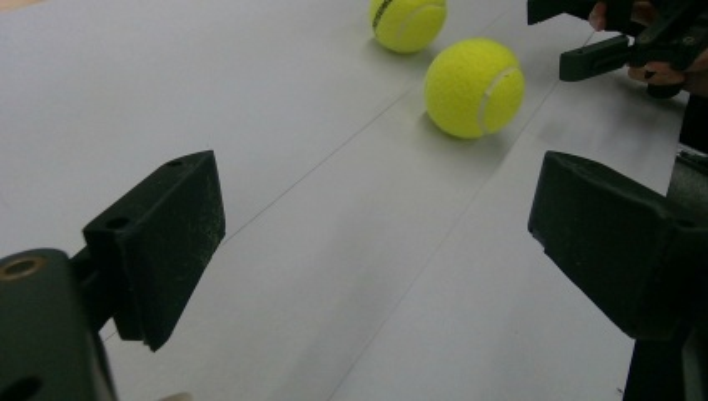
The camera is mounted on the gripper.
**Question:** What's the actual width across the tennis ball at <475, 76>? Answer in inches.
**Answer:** 2.5

